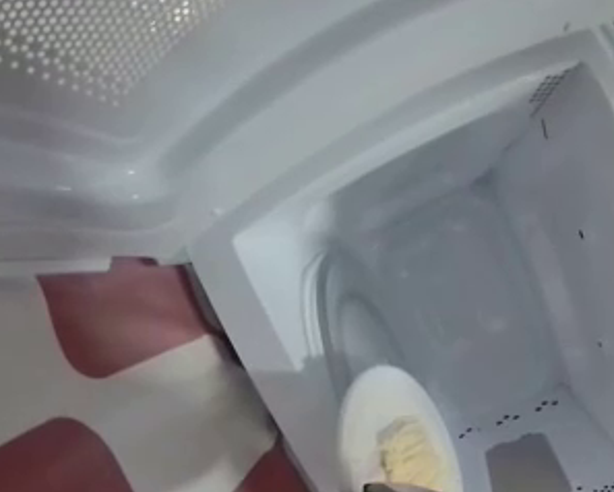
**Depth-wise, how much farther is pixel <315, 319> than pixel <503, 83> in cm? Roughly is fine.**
Estimated 7 cm.

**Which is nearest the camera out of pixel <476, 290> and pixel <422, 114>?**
The closer one is pixel <422, 114>.

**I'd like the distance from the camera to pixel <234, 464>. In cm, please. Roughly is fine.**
Somewhere near 14 cm.

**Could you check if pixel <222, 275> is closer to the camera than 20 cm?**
Yep.

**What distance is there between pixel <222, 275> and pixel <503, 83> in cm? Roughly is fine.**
That's roughly 15 cm.

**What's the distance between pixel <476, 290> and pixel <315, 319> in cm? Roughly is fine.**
The distance is about 26 cm.

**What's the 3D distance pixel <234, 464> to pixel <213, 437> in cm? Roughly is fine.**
Roughly 2 cm in a straight line.

